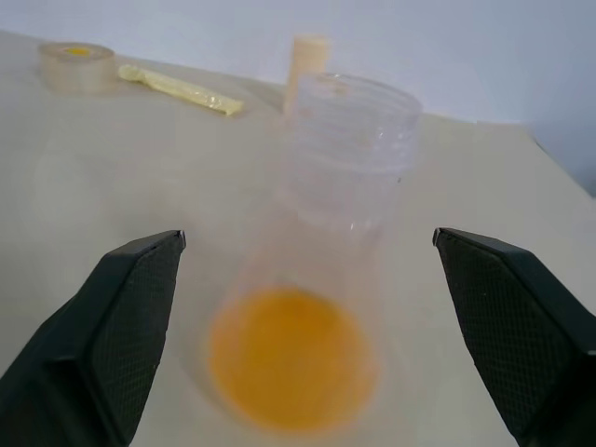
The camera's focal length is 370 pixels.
Which is nearer in depth, the spot at (454, 236) or the spot at (533, 407)?
1. the spot at (454, 236)
2. the spot at (533, 407)
2
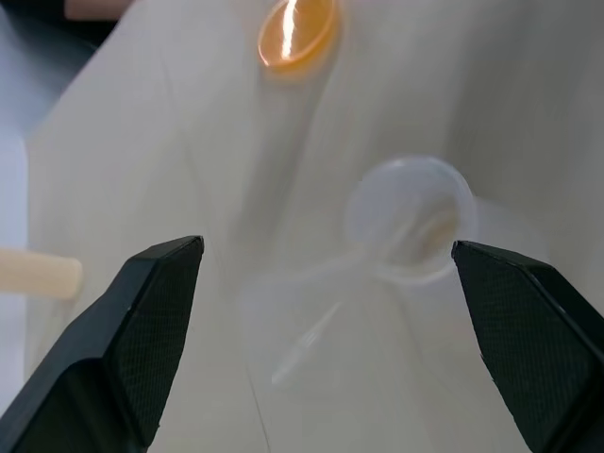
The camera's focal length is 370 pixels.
Which is nearer in depth, the spot at (546, 398) or the spot at (195, 222)?
1. the spot at (546, 398)
2. the spot at (195, 222)
1
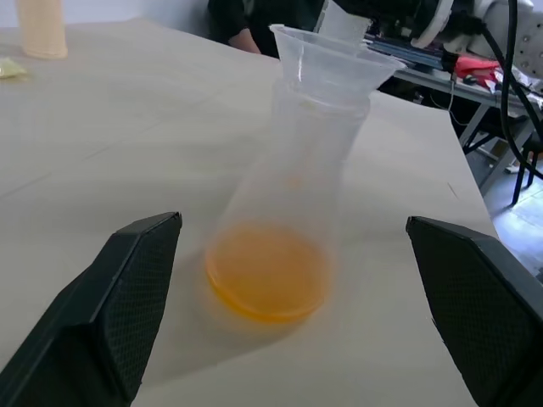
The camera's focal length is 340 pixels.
Which is nearer in depth, the spot at (466, 203) or the spot at (425, 225)?
1. the spot at (466, 203)
2. the spot at (425, 225)
2
